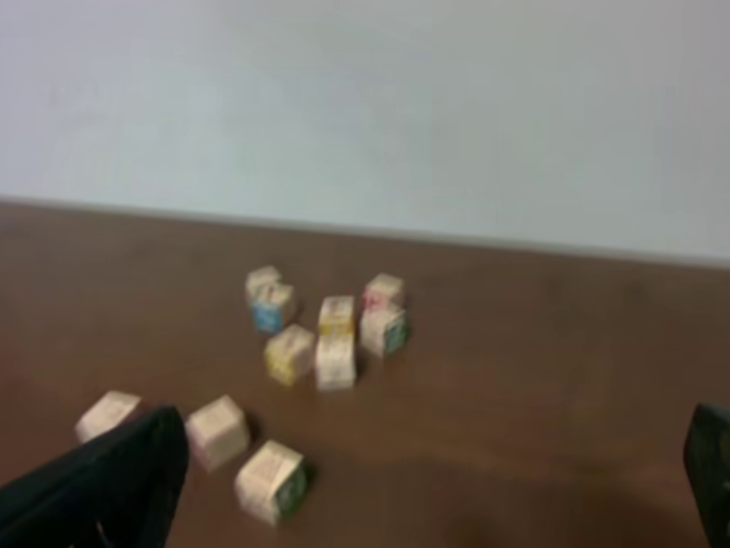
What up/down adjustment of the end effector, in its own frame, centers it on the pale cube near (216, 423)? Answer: down 18.2 centimetres
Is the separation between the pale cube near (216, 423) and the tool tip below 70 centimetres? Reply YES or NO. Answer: YES
